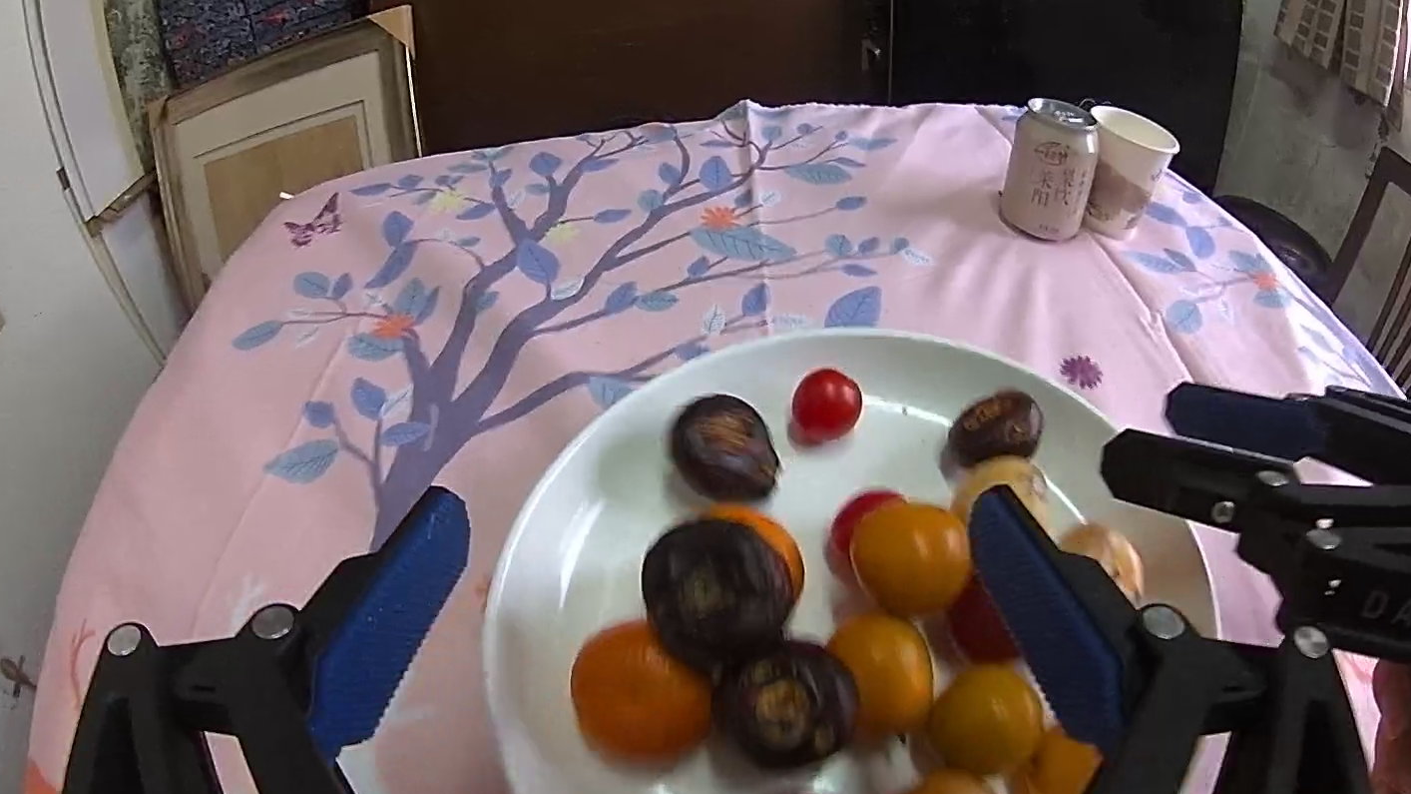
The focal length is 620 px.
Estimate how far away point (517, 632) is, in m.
0.171
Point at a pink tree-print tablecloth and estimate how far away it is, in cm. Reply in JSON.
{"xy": [527, 264], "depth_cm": 38.5}
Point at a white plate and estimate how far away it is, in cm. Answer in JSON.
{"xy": [566, 524], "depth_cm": 20.8}
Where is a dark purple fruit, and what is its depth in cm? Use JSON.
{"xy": [722, 432], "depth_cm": 22.5}
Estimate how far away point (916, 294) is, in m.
0.350
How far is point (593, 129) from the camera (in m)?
1.065
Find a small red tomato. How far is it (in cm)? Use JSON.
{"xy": [825, 402], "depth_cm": 24.7}
